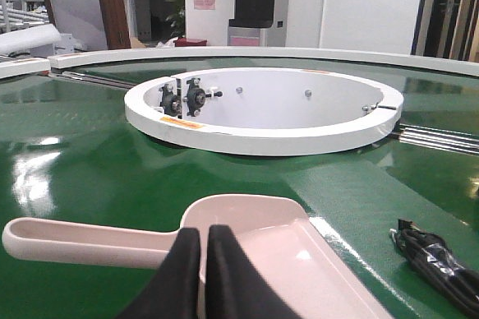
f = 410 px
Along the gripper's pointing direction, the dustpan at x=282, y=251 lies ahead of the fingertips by 23 centimeters.
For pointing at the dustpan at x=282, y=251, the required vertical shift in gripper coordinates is down.
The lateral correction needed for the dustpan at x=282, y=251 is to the right.
